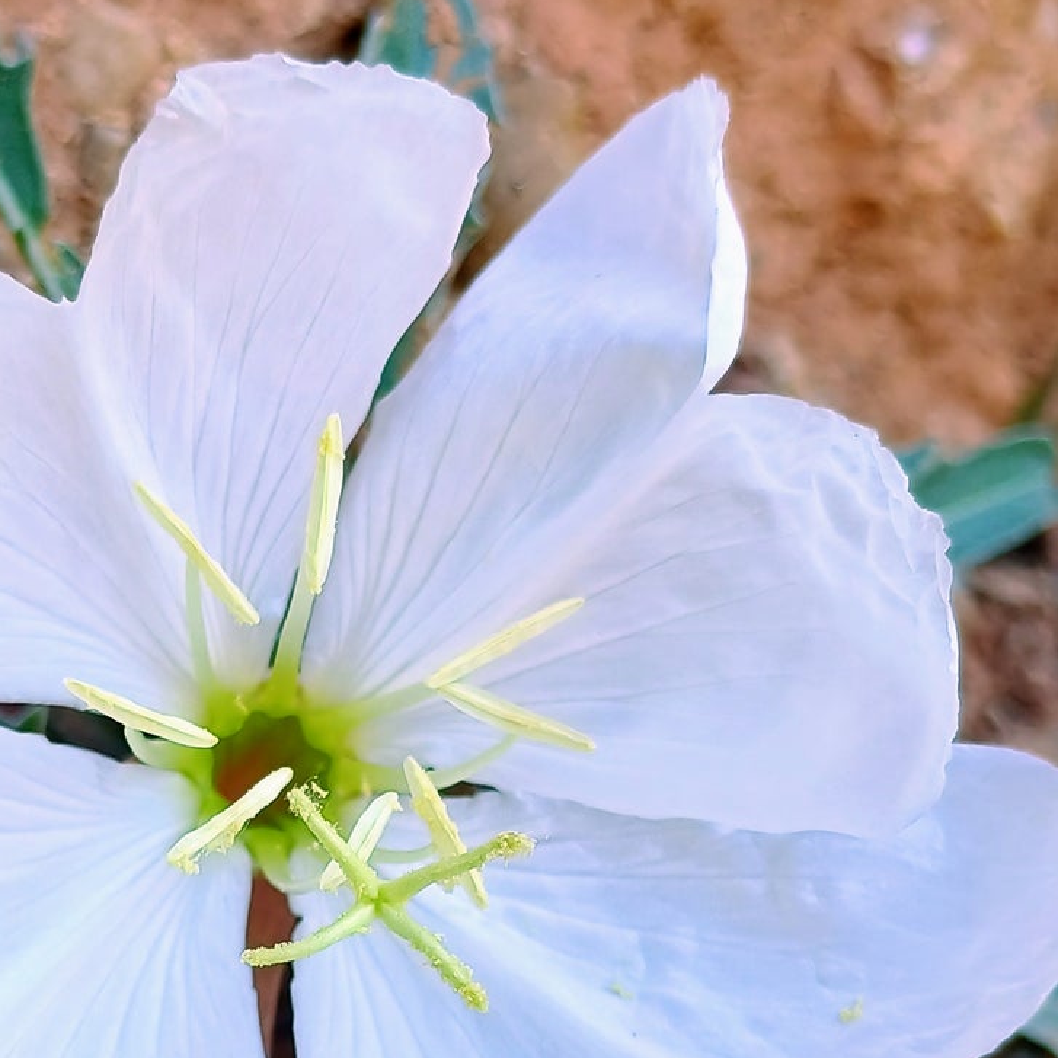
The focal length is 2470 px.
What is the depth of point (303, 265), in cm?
13.3
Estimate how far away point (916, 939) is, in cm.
13.9
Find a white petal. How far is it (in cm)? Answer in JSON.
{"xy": [2, 1012], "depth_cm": 13.1}
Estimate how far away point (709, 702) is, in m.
0.139
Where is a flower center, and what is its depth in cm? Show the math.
Pixel: (325, 751)
Endpoints: (140, 482), (482, 1003)
Span in the image = sqrt((482 - 140)^2 + (1003 - 482)^2) = 623 px
Actual span ≈ 3.7 cm
Depth = focal length * actual span / span in the image = 2470 * 3.7 / 623 = 14.7 cm
